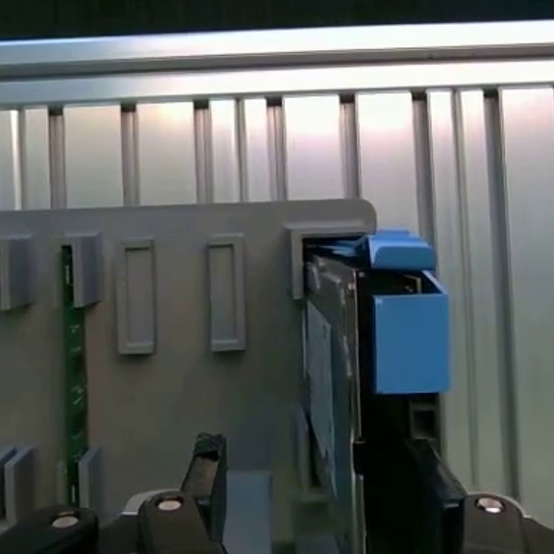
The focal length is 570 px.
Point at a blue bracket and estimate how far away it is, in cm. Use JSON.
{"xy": [407, 330], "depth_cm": 13.1}
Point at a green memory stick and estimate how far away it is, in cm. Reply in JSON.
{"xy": [75, 397], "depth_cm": 28.1}
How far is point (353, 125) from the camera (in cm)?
31.3
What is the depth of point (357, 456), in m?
0.136
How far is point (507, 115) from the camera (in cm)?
31.1
